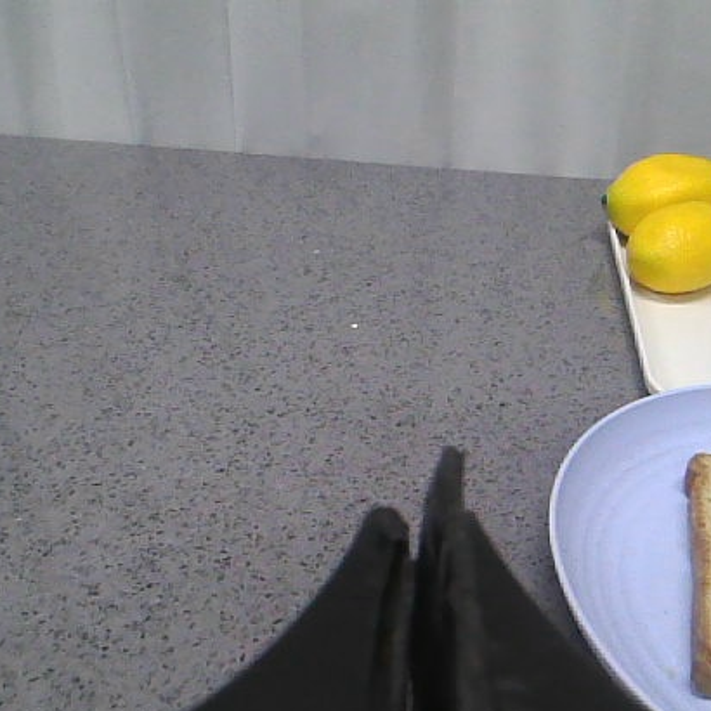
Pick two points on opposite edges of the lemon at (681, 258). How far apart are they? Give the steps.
True span ≈ 5.4 cm
Endpoints: (681, 203), (681, 292)
Span in pixels = 292 - 203 = 89 px
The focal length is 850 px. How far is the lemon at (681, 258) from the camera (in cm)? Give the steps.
Distance = focal length × true span / span in pixels = 850 × 5.4 / 89 = 51.6 cm
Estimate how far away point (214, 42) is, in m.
0.68
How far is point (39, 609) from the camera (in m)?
0.32
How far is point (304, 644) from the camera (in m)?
0.08
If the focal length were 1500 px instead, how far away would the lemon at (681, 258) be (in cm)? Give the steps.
Distance = focal length × true span / span in pixels = 1500 × 5.4 / 89 = 91.0 cm
